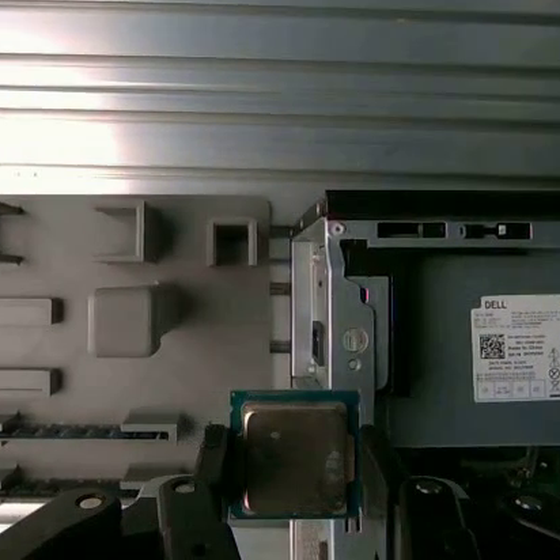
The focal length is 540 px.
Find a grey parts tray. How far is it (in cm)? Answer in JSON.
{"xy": [110, 318], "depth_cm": 22.7}
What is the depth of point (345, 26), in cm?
38.7
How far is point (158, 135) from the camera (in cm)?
38.0
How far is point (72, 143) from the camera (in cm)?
37.9
